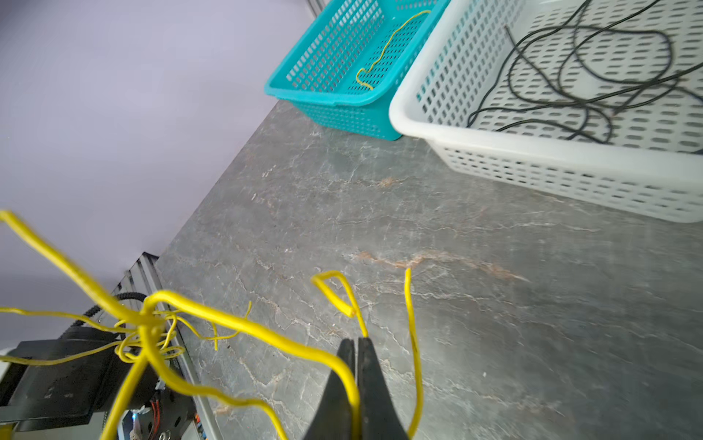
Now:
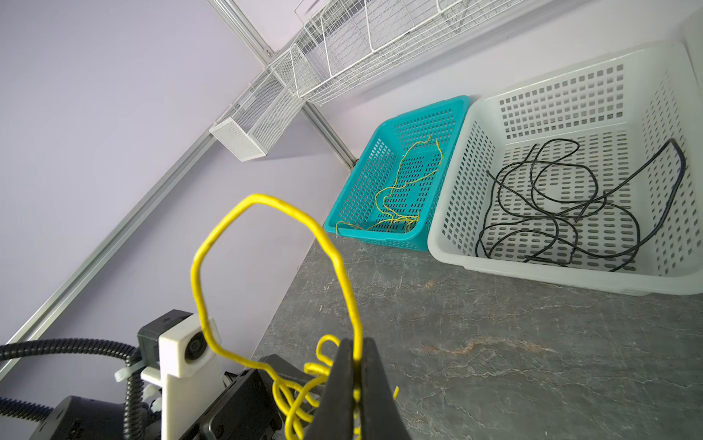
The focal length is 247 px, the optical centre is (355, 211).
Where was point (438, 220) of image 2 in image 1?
[414, 77]
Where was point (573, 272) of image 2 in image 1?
[628, 154]
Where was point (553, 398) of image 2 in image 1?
[507, 335]
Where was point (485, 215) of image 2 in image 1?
[484, 97]
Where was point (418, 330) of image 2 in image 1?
[358, 234]
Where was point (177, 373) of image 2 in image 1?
moved
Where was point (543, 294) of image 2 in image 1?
[533, 208]
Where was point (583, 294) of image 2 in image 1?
[592, 214]
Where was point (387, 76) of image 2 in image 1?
out of view
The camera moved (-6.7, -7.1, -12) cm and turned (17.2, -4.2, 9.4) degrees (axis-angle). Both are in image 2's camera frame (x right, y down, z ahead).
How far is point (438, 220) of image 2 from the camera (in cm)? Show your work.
Same point in image 1: (414, 77)
Lens distortion: small, but non-square pixels can throw off triangulation
Estimated depth ≈ 38.4 cm
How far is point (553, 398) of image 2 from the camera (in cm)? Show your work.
Same point in image 1: (507, 335)
Lens distortion: small, but non-square pixels can throw off triangulation
Estimated depth ≈ 27.8 cm
